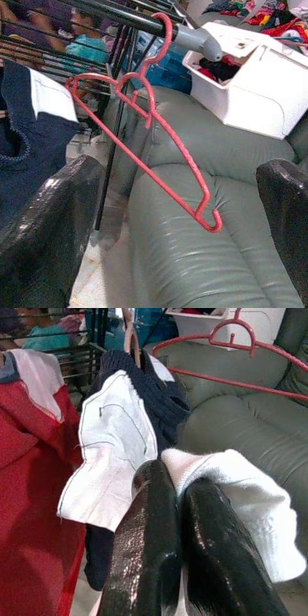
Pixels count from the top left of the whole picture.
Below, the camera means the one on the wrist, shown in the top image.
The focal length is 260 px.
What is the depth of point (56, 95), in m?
0.39
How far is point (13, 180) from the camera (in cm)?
32.1
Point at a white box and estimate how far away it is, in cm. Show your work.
Position in the image: (262, 83)
Opposite edges: (230, 125), (275, 39)
Size in the image = √((275 - 230)² + (125 - 39)²) = 97 px
Physical size ≈ 29.0 cm
Distance from the camera = focal length × physical size / size in the image = 260 × 29.0 / 97 = 77.7 cm
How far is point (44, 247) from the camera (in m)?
0.06
